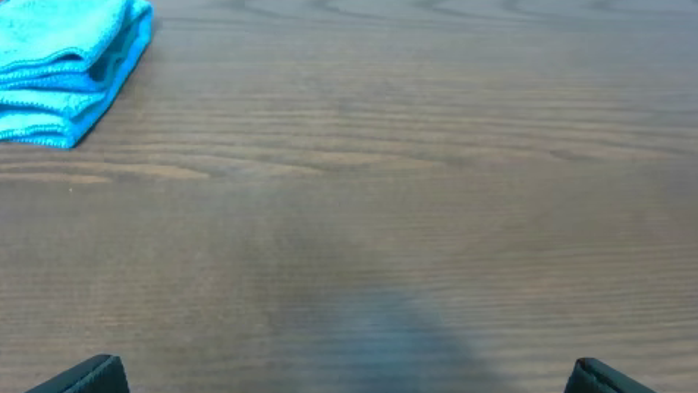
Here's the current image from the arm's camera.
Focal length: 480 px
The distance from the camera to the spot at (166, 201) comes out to 0.29m.
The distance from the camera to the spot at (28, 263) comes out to 0.26m.
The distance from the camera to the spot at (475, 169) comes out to 0.33m.
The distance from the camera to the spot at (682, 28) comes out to 0.50m.
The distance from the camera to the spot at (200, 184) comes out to 0.31m.
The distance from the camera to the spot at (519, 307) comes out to 0.26m.
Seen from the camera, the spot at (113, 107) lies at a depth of 0.36m.
